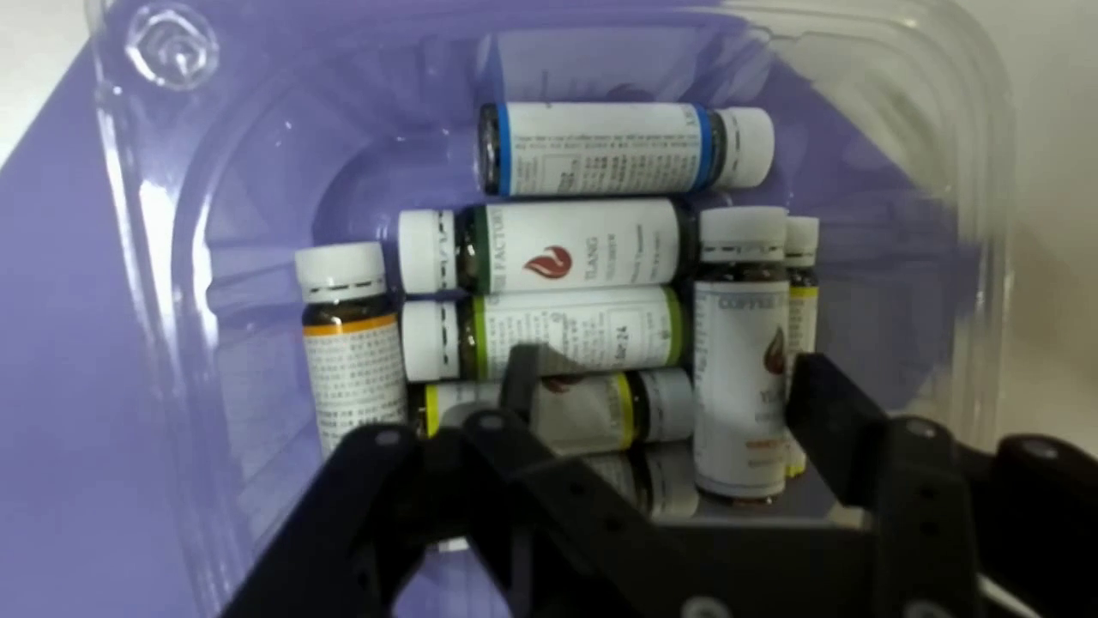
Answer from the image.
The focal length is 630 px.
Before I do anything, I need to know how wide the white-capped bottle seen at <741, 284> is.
About 24 mm
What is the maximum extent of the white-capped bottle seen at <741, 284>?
About 79 mm
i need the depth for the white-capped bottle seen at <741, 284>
About 165 mm
